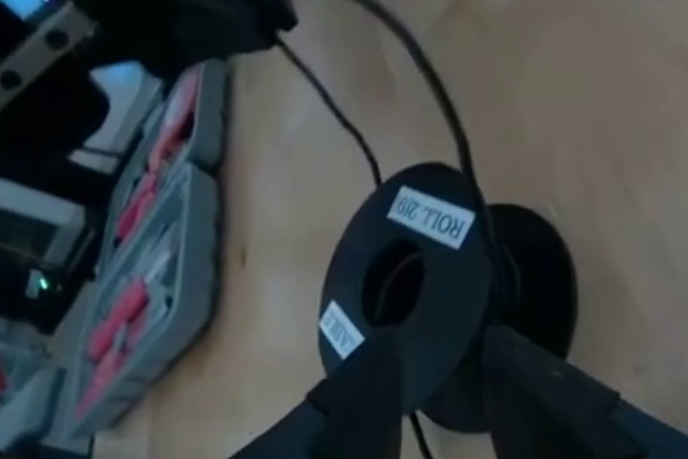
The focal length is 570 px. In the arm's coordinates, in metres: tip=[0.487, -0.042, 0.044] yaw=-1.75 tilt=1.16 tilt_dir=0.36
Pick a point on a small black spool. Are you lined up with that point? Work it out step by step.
Small black spool: pixel (433, 289)
Where the gripper would land if lowered vertically: (581, 390)
Error right in the image ≈ -0.015 m
Error up in the image ≈ 0.021 m
Image right, in the arm's axes = (cos(yaw), sin(yaw)) = (cos(-1.75), sin(-1.75)) = (-0.178, -0.984)
Image up, in the arm's axes = (-sin(yaw), cos(yaw)) = (0.984, -0.178)
Move = error right * image right + error up * image up = -0.015 * (-0.178, -0.984) + 0.021 * (0.984, -0.178) = (0.023, 0.011) m
Target = tip + move = (0.487, -0.042) + (0.023, 0.011) = (0.510, -0.031) m
Distance to move = sqrt(0.023^2 + 0.011^2) = 0.025 m
Lined up (within 0.02 m)? 0.025 >= 0.02, so no
